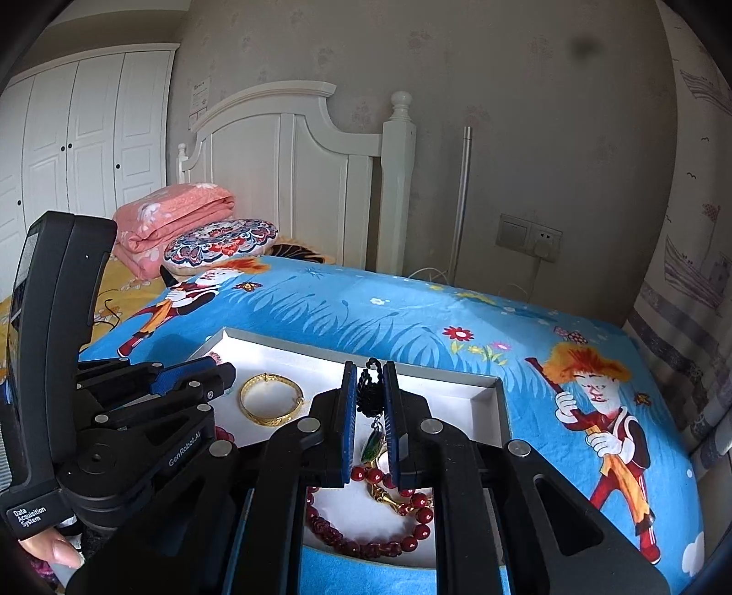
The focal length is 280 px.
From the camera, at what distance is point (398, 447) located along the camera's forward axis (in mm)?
71

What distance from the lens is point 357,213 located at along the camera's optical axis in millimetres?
843

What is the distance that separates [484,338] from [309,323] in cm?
23.0

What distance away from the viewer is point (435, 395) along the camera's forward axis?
0.25 metres

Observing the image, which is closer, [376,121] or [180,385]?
[180,385]

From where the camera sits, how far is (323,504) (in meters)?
0.16

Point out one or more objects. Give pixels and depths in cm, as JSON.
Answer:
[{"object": "green pendant", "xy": [373, 446], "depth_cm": 19.4}, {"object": "white box", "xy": [497, 403], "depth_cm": 22.0}]

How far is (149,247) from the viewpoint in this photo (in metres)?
0.82

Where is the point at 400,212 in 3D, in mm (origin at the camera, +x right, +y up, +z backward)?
(92, 252, -762)

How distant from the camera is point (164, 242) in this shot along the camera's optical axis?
0.87 metres

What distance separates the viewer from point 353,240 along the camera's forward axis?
0.89 m

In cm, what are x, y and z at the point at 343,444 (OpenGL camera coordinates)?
(-0.7, -4.0, -7.2)

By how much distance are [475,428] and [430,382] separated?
6.1 cm

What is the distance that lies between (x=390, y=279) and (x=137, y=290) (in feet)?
3.00

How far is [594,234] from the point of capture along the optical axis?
21.12 inches

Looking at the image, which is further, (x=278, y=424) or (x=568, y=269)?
(x=568, y=269)

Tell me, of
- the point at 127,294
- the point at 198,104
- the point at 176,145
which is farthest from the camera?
the point at 176,145

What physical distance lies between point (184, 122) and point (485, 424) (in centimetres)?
213.9
